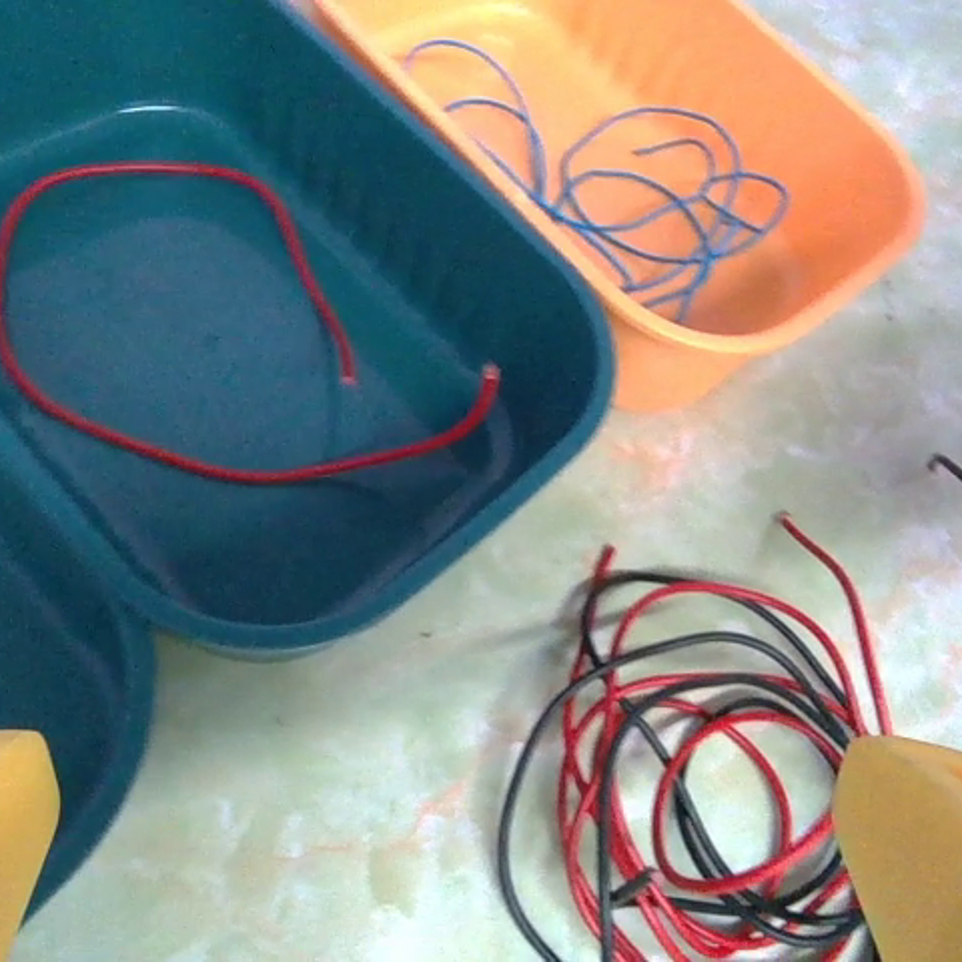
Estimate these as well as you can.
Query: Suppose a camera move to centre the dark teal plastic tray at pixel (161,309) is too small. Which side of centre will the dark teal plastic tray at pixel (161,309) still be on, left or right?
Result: Left
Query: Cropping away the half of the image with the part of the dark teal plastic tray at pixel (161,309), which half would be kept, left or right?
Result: Right
